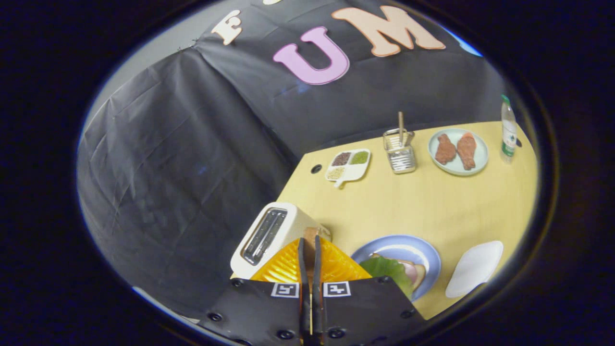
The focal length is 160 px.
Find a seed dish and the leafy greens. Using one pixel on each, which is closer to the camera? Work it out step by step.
Seed dish: at (348, 166), depth ≈ 55.0 cm
Leafy greens: at (387, 269), depth ≈ 22.3 cm
Comparison: 22.3 < 55.0
Closer: leafy greens
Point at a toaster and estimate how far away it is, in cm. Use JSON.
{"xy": [269, 236], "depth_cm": 28.8}
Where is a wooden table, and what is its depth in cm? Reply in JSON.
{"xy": [423, 206], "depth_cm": 30.8}
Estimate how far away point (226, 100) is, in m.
0.704
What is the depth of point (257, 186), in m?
0.851
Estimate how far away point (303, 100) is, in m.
0.665
